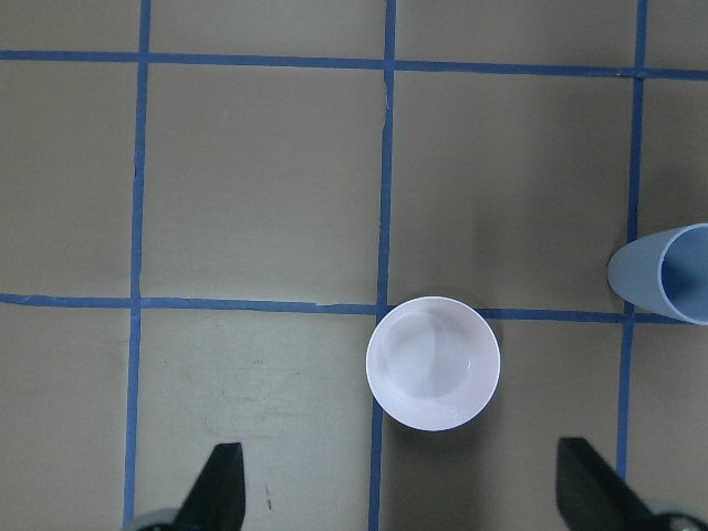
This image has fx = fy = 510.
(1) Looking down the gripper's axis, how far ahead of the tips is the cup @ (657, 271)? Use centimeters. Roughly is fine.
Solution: 24 cm
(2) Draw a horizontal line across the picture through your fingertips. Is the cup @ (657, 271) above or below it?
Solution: above
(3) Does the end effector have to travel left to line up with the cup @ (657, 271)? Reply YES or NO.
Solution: NO
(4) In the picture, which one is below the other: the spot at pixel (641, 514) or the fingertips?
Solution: the spot at pixel (641, 514)
